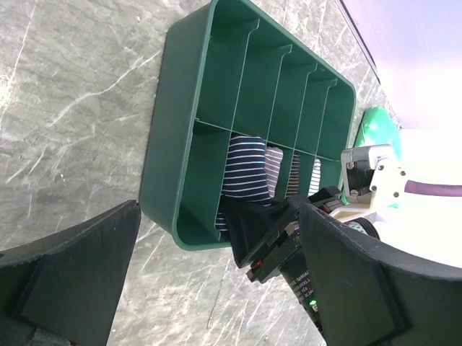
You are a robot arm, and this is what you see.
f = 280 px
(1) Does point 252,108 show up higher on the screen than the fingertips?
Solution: Yes.
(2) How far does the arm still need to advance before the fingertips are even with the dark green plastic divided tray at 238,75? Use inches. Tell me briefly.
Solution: 6.8 inches from the fingertips.
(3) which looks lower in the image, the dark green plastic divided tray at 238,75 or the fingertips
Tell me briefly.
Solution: In the image, the fingertips appear lower than the dark green plastic divided tray at 238,75.
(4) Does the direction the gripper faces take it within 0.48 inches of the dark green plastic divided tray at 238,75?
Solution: no
